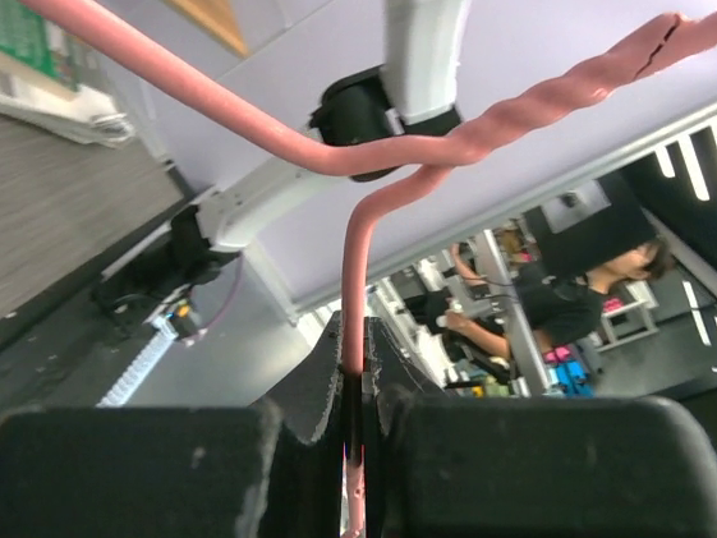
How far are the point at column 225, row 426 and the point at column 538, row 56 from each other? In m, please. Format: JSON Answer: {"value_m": 0.894}
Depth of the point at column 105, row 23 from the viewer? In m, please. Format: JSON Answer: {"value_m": 0.076}
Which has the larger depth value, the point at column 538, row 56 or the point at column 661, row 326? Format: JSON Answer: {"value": "point at column 661, row 326"}
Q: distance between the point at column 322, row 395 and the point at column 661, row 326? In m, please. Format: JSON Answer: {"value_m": 6.004}
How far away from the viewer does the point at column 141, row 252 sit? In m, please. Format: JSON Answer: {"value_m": 0.681}
